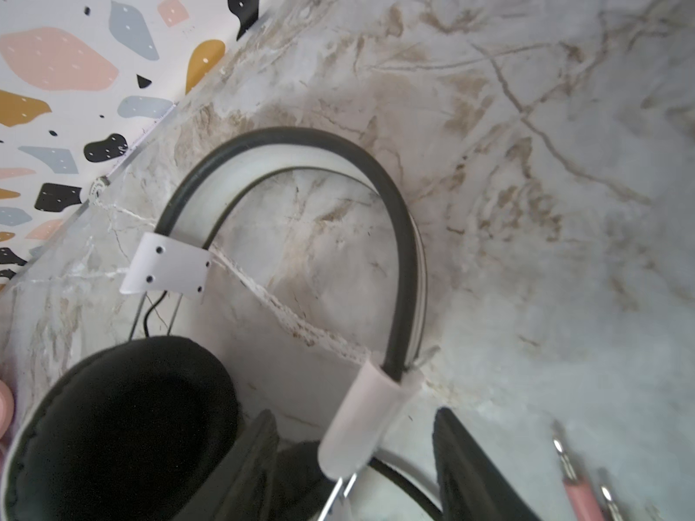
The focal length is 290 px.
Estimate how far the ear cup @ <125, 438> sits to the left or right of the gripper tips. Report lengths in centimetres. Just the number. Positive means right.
-11.0
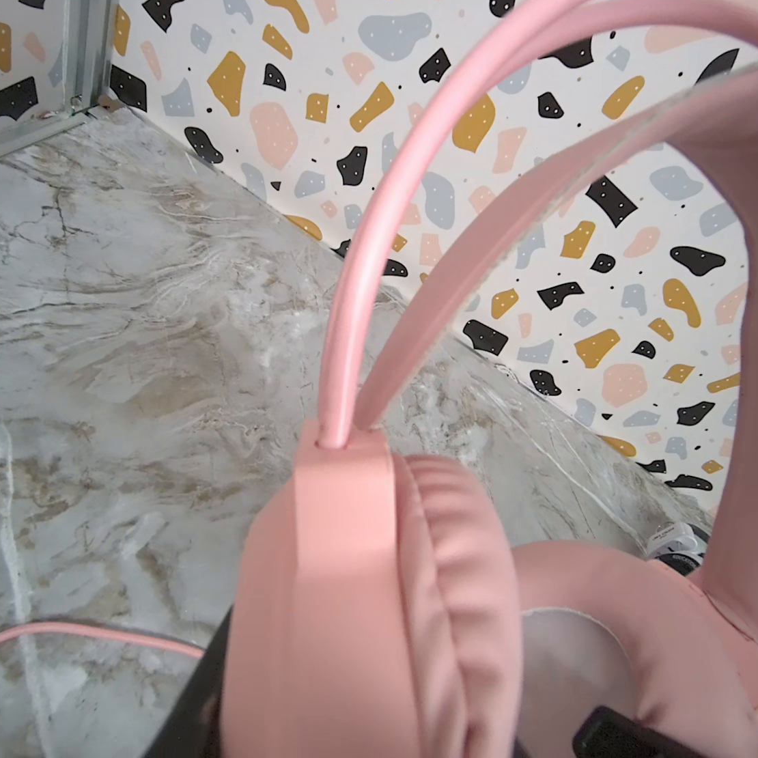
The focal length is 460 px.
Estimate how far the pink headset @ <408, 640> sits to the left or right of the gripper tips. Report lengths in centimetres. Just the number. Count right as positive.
1.0
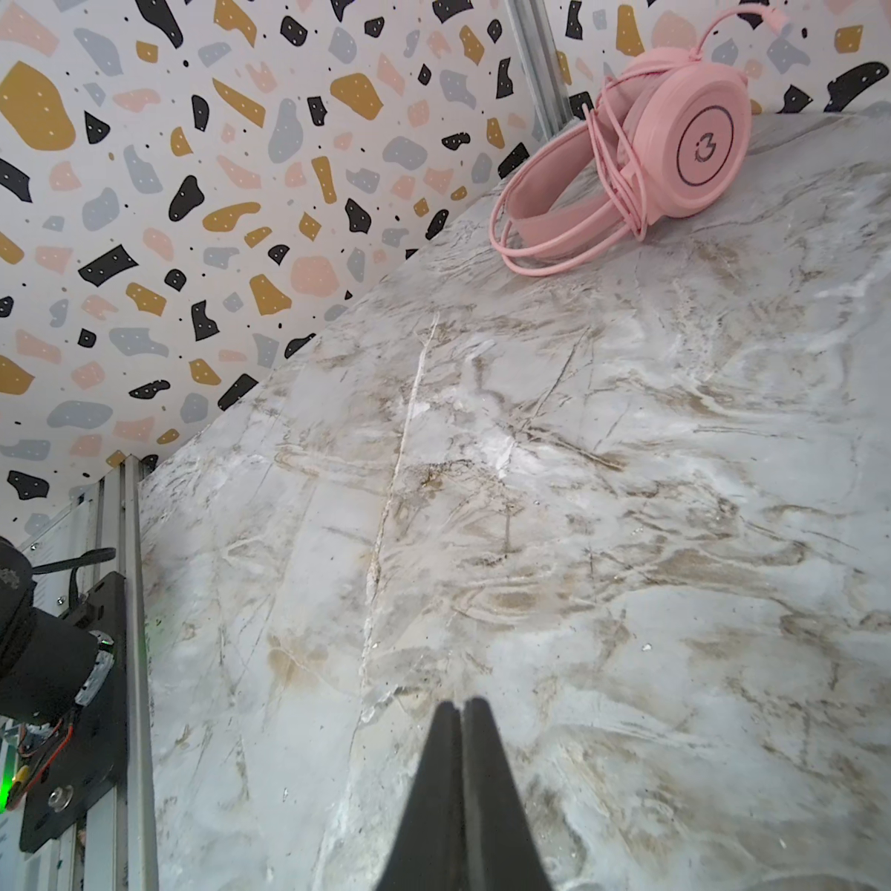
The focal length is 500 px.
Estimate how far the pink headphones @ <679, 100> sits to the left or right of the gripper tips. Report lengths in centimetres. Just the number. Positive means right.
16.4
